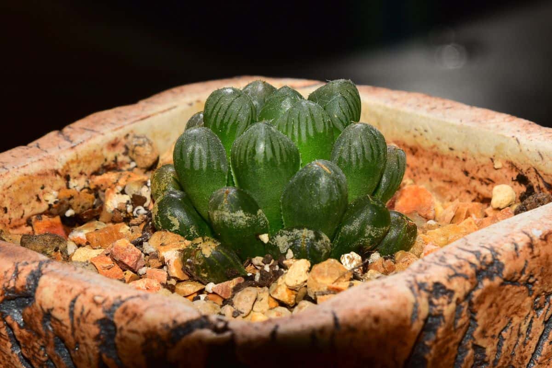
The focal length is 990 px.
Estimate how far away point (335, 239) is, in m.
0.19
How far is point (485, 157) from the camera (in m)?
0.22
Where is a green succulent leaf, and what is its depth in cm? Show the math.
Pixel: (265, 168)
Edge pixels: (258, 122), (273, 232)
Apparent span = √((273 - 258)² + (232 - 122)²) = 111 px
Physical span ≈ 2.1 cm
Depth = focal length · physical span / apparent span = 990 · 2.1 / 111 = 18.7 cm
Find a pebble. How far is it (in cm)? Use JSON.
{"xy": [45, 244], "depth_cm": 20.1}
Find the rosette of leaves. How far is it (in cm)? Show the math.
Pixel: (279, 181)
Edge pixels: (154, 190), (403, 172)
Apparent span = √((403 - 154)² + (190 - 172)²) = 250 px
Physical span ≈ 4.8 cm
Depth = focal length · physical span / apparent span = 990 · 4.8 / 250 = 19.0 cm
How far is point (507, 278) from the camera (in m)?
0.17
